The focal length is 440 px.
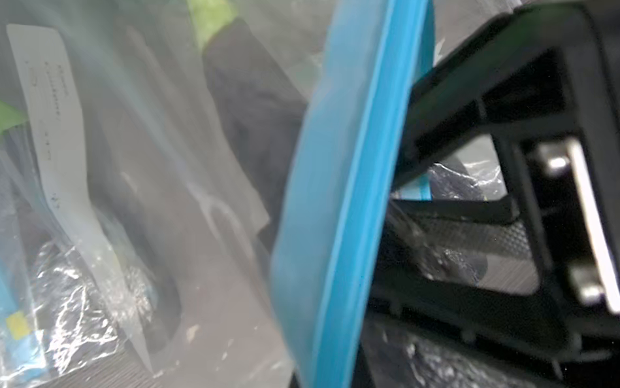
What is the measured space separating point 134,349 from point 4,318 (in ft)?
0.25

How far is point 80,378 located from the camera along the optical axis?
29.2 centimetres

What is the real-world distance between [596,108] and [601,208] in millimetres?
16

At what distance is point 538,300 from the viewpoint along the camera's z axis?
0.09 meters

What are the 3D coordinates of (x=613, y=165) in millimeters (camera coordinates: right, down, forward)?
(50, -5, 71)

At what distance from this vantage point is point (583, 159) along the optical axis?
7.2cm

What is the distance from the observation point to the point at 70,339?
28.8 centimetres

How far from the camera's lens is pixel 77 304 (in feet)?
0.94

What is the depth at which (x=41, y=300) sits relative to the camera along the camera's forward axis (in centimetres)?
28.0

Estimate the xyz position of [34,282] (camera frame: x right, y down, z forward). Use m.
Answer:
(-0.163, 0.046, 0.278)

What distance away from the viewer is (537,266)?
0.280 feet

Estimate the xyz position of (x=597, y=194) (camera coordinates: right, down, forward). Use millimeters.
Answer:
(48, 0, 72)

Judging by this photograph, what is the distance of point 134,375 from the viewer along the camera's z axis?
304 mm

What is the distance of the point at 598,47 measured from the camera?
6.7cm
